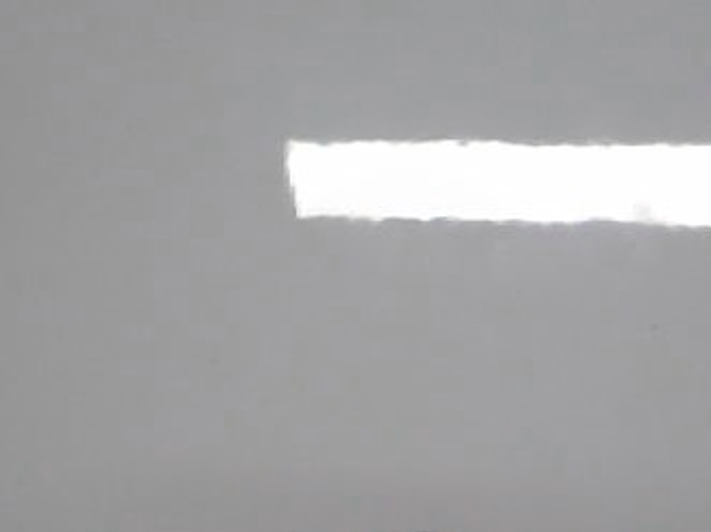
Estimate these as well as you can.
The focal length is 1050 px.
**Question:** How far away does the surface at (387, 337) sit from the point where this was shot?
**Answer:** Depth: 36 centimeters.

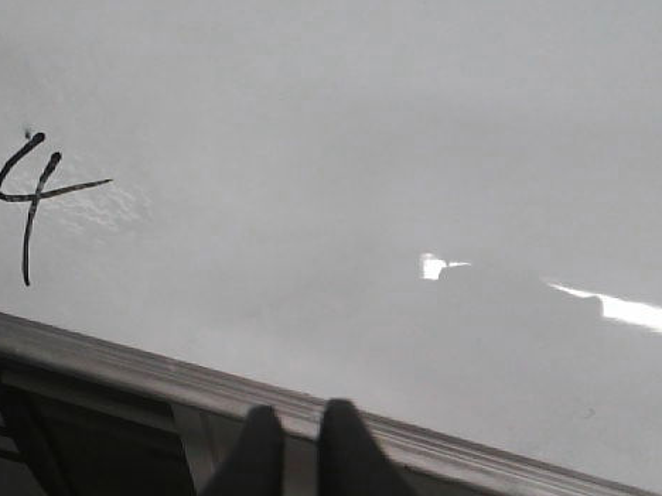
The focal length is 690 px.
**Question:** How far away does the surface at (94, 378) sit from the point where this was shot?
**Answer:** Depth: 33 centimeters.

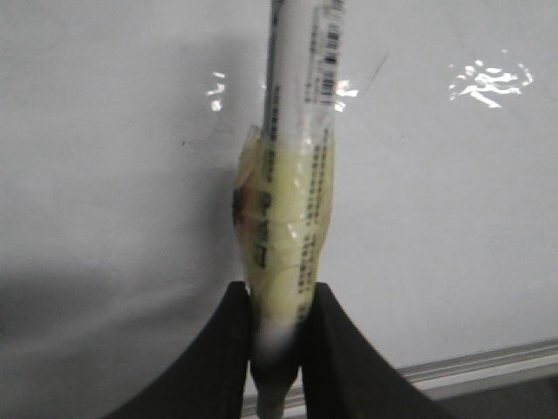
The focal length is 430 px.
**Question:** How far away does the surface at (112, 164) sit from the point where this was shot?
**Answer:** Depth: 17 centimeters.

